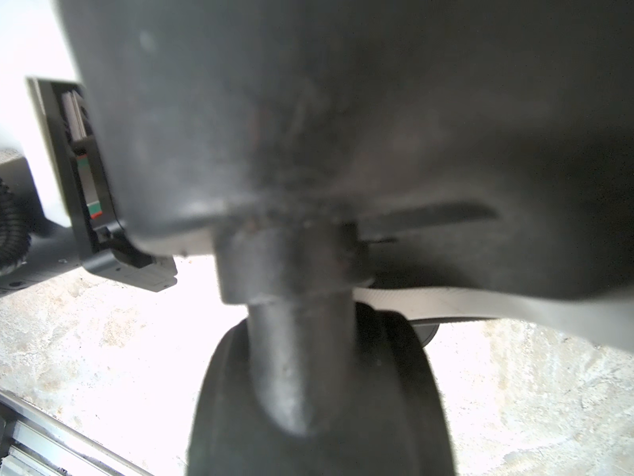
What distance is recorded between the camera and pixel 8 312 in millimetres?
305

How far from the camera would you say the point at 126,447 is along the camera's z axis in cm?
27.5

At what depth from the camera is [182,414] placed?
26.3 centimetres

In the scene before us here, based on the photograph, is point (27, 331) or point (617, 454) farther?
point (27, 331)

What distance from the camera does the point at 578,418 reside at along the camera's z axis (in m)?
0.204

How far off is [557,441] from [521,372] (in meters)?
0.058

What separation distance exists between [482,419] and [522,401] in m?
0.035

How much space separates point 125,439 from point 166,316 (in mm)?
139

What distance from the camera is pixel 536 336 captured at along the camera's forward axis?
211 mm

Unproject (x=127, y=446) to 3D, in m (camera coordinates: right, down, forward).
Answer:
(-0.205, 0.211, 0.275)

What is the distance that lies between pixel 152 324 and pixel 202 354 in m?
0.062

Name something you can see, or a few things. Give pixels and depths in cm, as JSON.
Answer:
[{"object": "black spinner wheel", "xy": [321, 392], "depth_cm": 3.7}]

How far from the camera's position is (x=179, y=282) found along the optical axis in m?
0.268

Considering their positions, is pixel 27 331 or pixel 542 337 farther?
pixel 27 331

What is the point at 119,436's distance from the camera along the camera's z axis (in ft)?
0.906

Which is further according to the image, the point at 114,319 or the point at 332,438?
the point at 114,319

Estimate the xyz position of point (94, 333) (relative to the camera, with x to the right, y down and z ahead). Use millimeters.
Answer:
(-243, 97, 284)

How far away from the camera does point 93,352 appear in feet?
0.931
